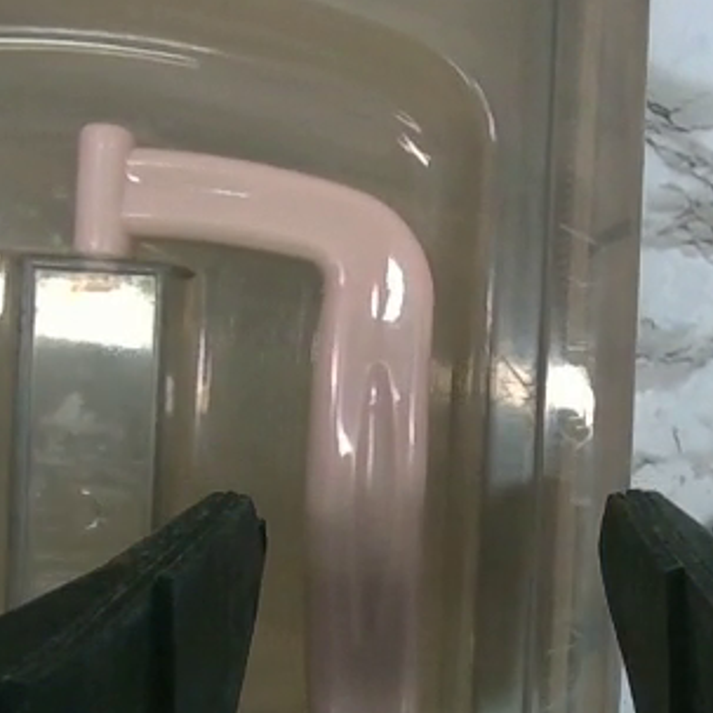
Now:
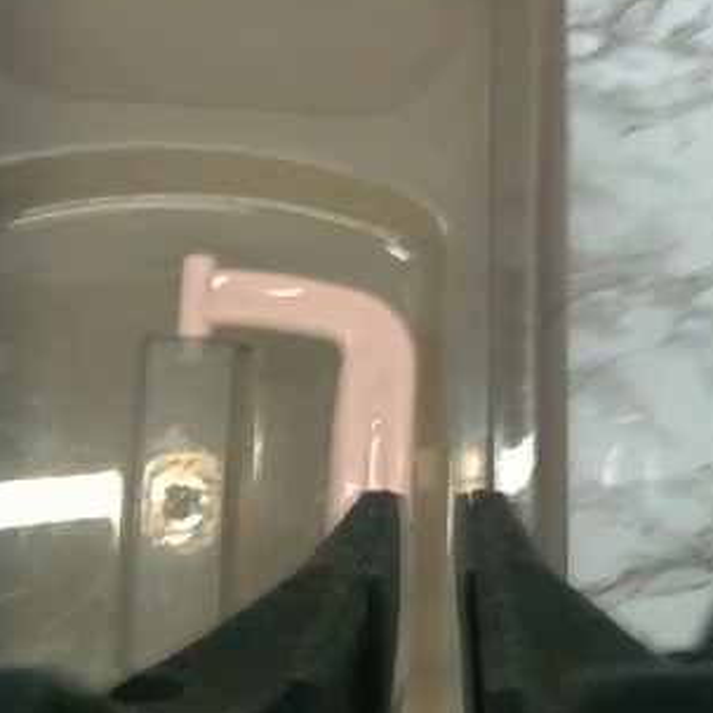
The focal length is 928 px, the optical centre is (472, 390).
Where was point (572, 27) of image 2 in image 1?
out of view
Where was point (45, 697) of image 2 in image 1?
on the gripper
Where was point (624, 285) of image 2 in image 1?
out of view
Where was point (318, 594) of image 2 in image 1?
on the gripper
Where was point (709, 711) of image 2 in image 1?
on the gripper
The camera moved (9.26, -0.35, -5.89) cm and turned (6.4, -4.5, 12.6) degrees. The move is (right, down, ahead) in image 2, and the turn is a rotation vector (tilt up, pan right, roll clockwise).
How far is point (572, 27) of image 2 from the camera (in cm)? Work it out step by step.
Same point in image 1: out of view, so can't triangulate
Estimated depth ≈ 48.6 cm
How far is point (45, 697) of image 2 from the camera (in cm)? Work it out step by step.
Same point in image 1: it moves with the camera, so can't triangulate
Estimated depth ≈ 3.5 cm
